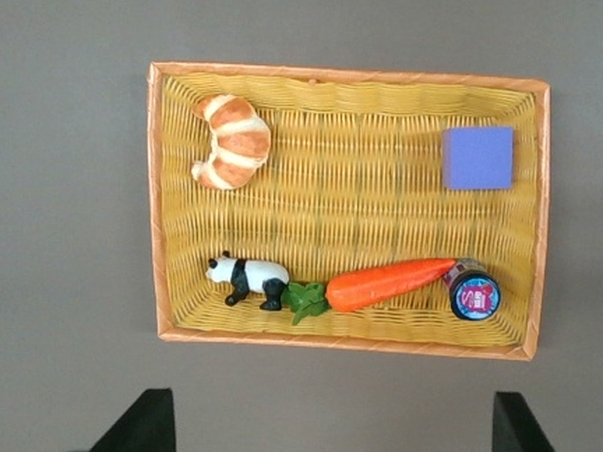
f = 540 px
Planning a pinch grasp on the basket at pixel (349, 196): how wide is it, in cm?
Best guess: 27.6 cm.
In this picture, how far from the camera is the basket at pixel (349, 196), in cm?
60.0 cm.
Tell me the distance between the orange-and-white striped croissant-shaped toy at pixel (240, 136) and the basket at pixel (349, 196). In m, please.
That's roughly 0.134 m.
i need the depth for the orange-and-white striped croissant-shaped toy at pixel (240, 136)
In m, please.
Estimated at 0.545 m.
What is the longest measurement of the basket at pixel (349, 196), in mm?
Approximately 396 mm.
